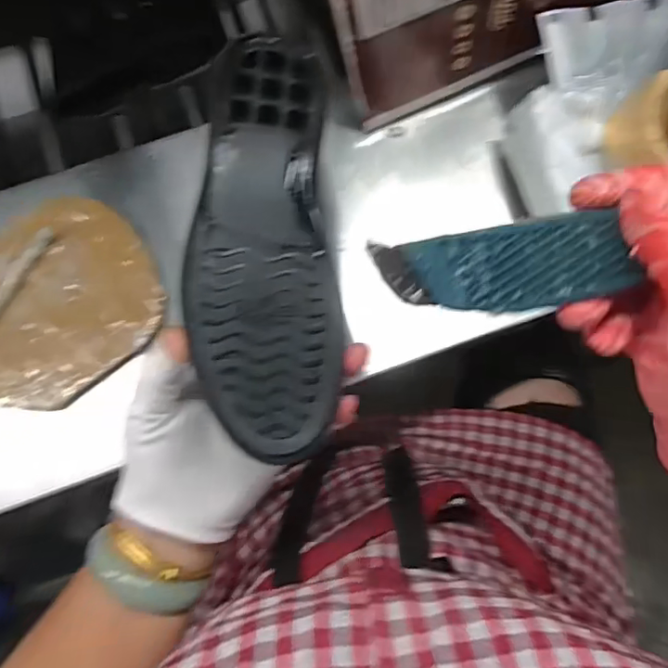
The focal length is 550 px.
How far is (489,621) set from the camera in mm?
255

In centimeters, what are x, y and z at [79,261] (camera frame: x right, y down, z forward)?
(-19.0, -5.7, 42.0)

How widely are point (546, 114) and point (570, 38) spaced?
0.07m

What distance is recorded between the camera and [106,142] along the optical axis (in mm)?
496

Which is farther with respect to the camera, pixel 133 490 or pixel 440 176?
pixel 440 176

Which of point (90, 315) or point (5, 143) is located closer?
point (90, 315)

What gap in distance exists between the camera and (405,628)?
0.26m

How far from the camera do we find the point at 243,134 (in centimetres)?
28.7

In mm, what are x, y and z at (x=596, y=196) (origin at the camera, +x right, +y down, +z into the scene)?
(99, -52, 196)

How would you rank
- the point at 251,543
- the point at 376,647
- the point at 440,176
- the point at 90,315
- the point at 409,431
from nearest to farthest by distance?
the point at 376,647, the point at 90,315, the point at 251,543, the point at 409,431, the point at 440,176

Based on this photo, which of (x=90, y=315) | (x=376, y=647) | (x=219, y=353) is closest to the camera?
(x=376, y=647)

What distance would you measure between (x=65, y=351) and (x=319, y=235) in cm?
23.1

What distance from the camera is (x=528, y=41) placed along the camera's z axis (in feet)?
1.26

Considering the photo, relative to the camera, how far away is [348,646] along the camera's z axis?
251mm

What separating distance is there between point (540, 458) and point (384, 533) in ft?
0.61

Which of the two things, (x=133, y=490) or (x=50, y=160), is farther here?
(x=50, y=160)

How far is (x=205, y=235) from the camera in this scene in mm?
284

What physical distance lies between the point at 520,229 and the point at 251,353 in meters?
0.15

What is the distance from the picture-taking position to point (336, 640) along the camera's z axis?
25.3 cm

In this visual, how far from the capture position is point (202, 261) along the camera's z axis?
0.923ft

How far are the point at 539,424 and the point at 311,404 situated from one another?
30.4 cm

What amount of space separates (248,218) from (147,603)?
210mm

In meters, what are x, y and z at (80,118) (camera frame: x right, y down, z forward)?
(-0.224, -0.194, 0.484)
